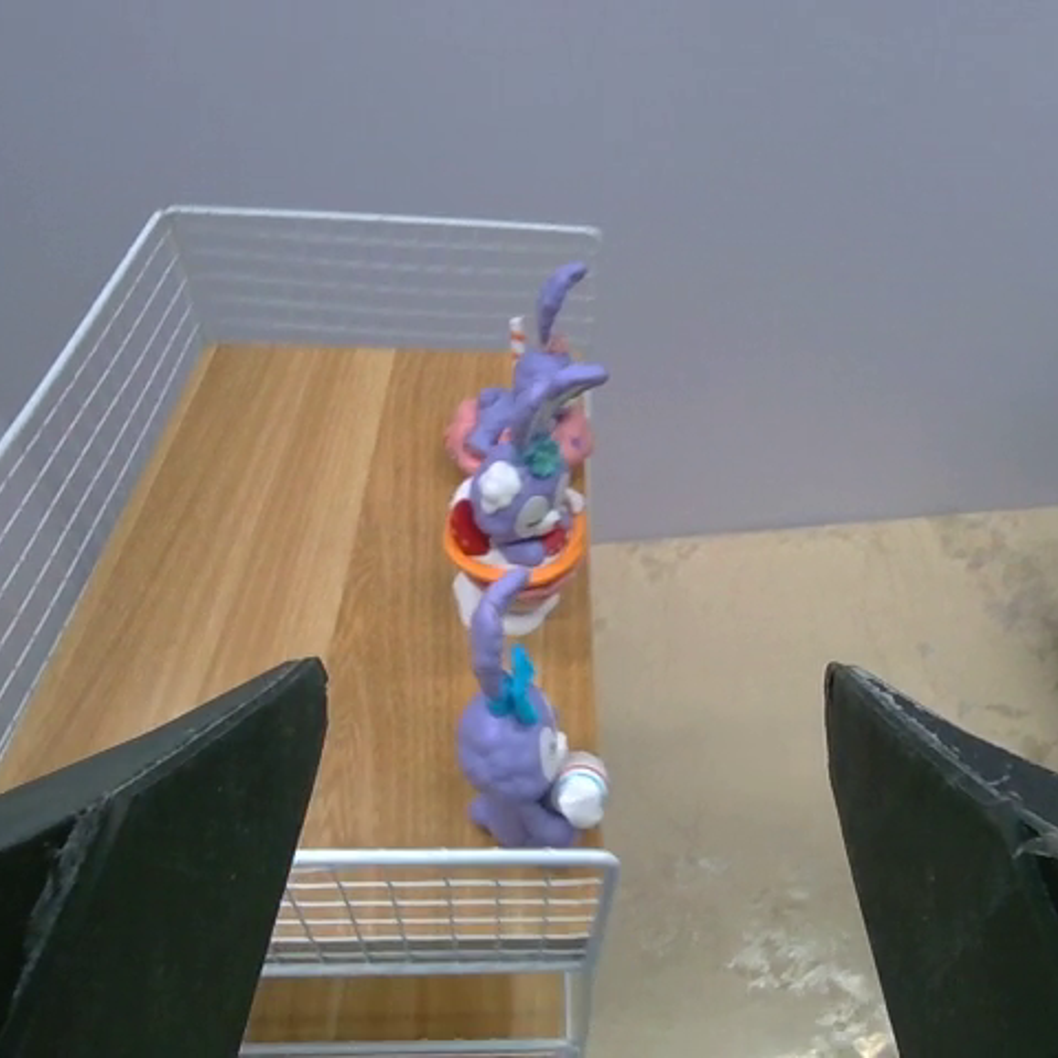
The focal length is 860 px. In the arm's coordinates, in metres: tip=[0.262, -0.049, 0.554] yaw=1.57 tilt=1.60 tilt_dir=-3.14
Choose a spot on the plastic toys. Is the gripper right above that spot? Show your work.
Plastic toys: pixel (521, 519)
Where the gripper would land: (545, 937)
Offset right in the picture ≈ -0.015 m
Offset up in the picture ≈ 0.107 m
Picture right, in the arm's axes = (cos(yaw), sin(yaw)) = (cos(1.57), sin(1.57)) = (0.001, 1.000)
Picture up, in the arm's axes = (-sin(yaw), cos(yaw)) = (-1.000, 0.001)
Move = offset right × picture right + offset up × picture up = -0.015 × (0.001, 1.000) + 0.107 × (-1.000, 0.001) = (-0.107, -0.015) m
Goal = tip + move = (0.262, -0.049) + (-0.107, -0.015) = (0.155, -0.064) m
Length of the move = √((-0.107)² + (-0.015)²) = 0.108 m
Lined up (within 0.02 m)? 0.108 ≥ 0.02, so no
